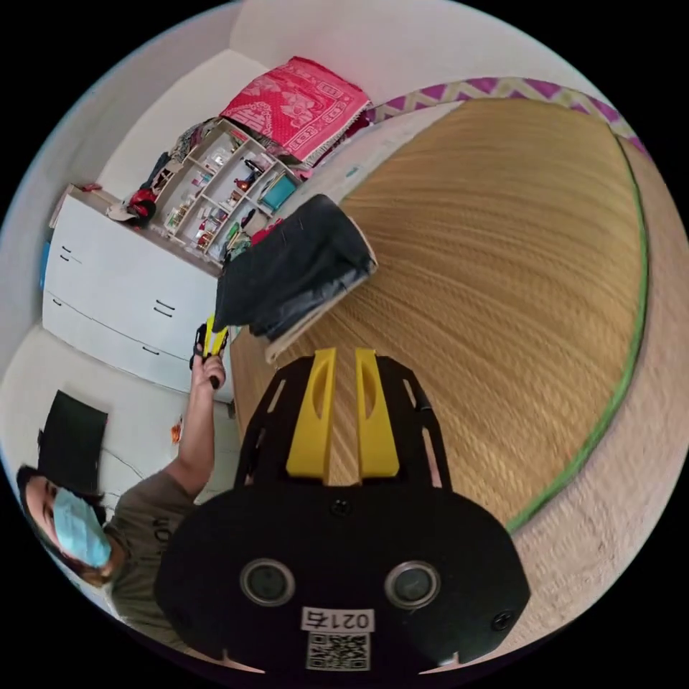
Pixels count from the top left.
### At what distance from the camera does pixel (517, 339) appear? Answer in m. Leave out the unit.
0.204

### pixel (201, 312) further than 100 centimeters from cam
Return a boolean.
True

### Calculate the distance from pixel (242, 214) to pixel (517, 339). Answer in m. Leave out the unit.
2.723

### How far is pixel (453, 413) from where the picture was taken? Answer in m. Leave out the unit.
0.228

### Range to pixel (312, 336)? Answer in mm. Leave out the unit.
476

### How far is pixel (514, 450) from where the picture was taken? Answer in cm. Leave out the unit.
16.4

